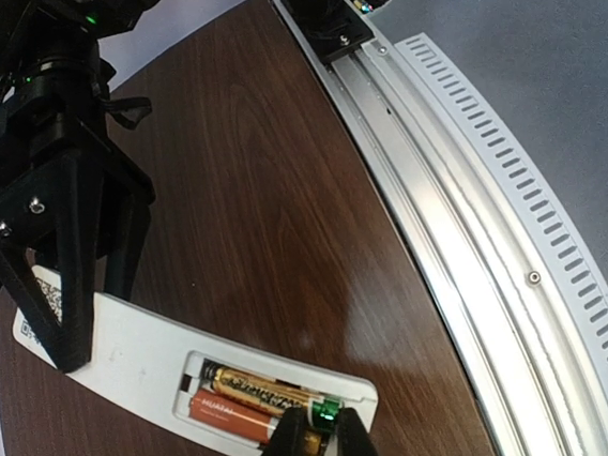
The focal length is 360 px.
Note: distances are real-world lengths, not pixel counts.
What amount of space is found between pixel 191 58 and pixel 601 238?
55.8 cm

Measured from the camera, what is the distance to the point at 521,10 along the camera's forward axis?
1.025 feet

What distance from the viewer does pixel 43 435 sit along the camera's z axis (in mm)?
355

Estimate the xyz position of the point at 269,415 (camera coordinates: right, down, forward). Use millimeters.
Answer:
(-11, 57, 100)

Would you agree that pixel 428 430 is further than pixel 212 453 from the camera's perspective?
No

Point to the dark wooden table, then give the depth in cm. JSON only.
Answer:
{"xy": [287, 182], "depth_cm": 34.2}

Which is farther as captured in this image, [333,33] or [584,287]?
[333,33]

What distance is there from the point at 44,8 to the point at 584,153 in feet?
1.336

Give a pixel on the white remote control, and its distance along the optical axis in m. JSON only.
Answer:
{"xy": [137, 359], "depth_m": 0.108}

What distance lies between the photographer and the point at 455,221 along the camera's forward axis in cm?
27.1

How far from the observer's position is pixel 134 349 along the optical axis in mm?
109

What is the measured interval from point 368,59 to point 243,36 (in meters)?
0.207

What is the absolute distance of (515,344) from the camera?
0.221 m

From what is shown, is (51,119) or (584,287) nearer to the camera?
(51,119)

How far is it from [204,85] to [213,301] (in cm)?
29.4

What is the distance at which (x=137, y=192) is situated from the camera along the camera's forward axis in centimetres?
16.1

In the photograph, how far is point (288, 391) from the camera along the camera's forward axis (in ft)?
0.329

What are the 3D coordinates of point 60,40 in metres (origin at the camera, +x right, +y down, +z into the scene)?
(-0.139, -0.107, 0.154)

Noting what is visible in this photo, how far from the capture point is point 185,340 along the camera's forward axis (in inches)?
4.28
